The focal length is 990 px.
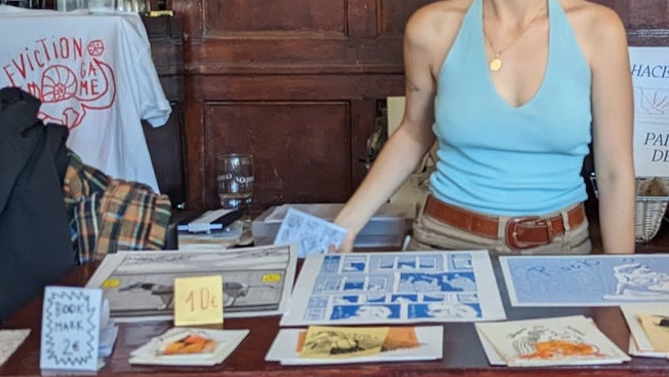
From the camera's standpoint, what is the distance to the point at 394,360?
1.20 meters

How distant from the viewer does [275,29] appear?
3.04 metres

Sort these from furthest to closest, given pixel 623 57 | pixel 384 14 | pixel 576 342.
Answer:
1. pixel 384 14
2. pixel 623 57
3. pixel 576 342

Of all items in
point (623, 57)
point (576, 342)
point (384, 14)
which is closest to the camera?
point (576, 342)

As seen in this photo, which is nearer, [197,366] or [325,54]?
[197,366]

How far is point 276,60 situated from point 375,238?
2.87ft

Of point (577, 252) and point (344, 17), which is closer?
point (577, 252)

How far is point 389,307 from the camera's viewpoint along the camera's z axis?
1396mm

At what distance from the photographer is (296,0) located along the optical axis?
3.02 meters

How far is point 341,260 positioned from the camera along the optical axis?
1.66 m

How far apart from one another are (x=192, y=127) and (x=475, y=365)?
205cm

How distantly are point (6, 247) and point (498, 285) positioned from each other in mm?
997

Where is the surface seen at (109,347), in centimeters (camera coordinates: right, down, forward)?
(-28, 20, 130)

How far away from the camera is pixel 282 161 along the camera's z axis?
3.10m

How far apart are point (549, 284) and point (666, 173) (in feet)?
4.40

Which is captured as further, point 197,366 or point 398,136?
point 398,136

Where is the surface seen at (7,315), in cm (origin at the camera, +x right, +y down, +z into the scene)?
(-61, 24, 197)

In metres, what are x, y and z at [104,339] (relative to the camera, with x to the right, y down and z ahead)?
(-0.29, 0.19, 1.31)

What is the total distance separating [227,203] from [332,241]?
1.20 meters

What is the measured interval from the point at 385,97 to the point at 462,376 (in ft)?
6.28

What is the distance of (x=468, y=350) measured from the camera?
1228mm

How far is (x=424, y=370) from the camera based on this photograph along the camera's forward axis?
117cm

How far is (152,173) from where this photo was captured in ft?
9.17
